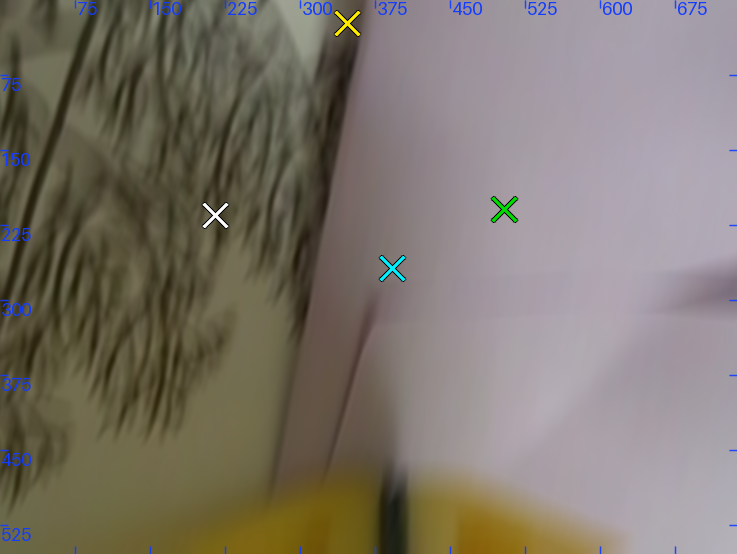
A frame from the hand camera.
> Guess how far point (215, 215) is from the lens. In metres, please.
0.082 meters.
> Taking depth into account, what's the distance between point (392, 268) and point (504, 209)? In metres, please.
0.011 meters.
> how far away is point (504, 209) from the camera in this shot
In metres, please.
0.093 meters.
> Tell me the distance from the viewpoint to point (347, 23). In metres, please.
0.083 meters.
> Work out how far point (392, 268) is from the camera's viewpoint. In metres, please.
0.090 meters.
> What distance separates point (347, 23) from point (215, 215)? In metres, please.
0.018 meters.
